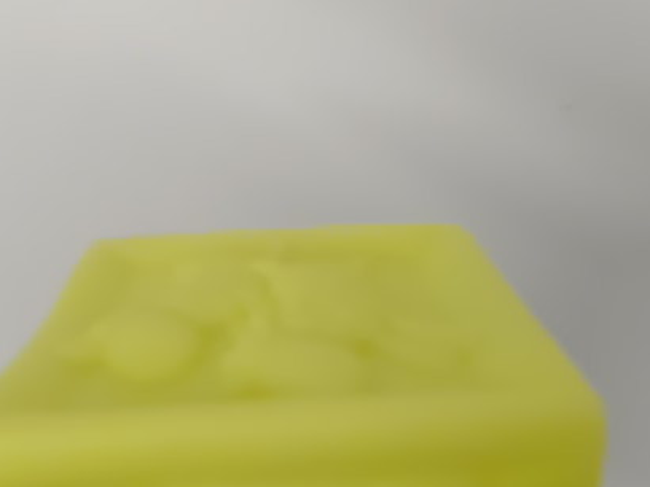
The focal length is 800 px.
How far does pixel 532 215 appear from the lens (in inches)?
11.47

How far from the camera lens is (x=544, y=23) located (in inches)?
10.69

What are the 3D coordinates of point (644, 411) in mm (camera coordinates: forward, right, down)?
(315, 121, 64)

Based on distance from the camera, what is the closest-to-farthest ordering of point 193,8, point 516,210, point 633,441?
point 193,8 < point 516,210 < point 633,441

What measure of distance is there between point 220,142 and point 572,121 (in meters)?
0.122

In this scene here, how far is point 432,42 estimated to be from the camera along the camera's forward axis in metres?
0.272

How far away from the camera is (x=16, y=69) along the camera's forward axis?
27.0 cm

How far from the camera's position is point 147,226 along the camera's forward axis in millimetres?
288

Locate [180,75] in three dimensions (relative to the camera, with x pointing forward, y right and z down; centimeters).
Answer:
(27.3, -4.9, -5.7)

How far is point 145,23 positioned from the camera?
26.7 centimetres

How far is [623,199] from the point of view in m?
0.290

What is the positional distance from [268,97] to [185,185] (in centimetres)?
4.3

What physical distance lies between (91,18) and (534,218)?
0.168m

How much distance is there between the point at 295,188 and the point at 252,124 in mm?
27

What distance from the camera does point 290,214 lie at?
0.288 metres

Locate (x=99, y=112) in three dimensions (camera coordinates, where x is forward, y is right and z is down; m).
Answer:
(0.275, -0.078, -0.045)

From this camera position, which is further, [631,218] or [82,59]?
[631,218]

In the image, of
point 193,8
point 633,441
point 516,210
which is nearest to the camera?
point 193,8

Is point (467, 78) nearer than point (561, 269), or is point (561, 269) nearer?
point (467, 78)

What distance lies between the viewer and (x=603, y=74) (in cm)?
27.7

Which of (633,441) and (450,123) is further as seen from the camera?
(633,441)

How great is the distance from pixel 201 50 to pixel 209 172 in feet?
0.139

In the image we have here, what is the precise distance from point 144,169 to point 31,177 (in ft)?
0.132
